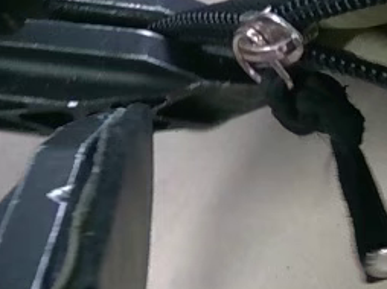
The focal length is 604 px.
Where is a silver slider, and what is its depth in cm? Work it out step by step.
Position in the image: (264, 43)
Edge pixels: (233, 35), (301, 56)
Size in pixels = sqrt((301 - 233)**2 + (56 - 35)**2) = 71 px
Actual size ~ 1.1 cm
Depth = focal length * actual size / size in pixels = 604 * 1.1 / 71 = 9.4 cm
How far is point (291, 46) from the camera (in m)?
0.090
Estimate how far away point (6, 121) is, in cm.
11.9
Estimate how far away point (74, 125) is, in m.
0.087
